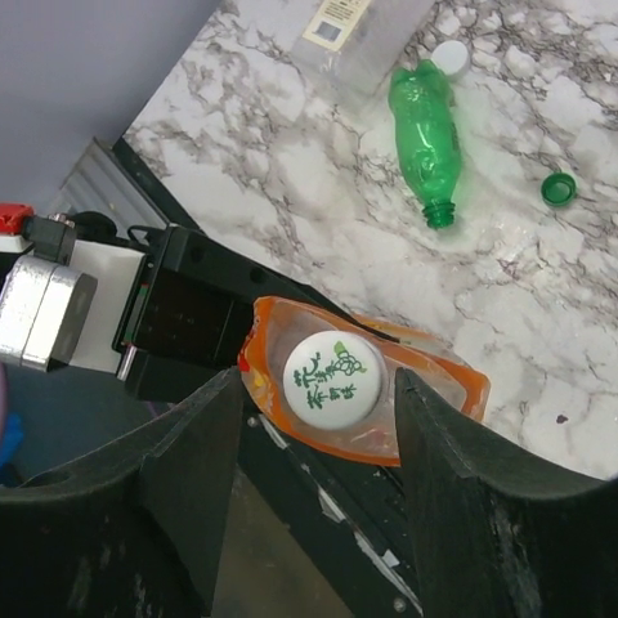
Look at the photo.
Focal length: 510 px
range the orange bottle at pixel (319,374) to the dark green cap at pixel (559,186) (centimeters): 40.4
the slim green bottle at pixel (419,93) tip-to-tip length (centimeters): 15.4
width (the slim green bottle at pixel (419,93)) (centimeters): 5.7
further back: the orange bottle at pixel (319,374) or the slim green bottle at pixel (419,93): slim green bottle
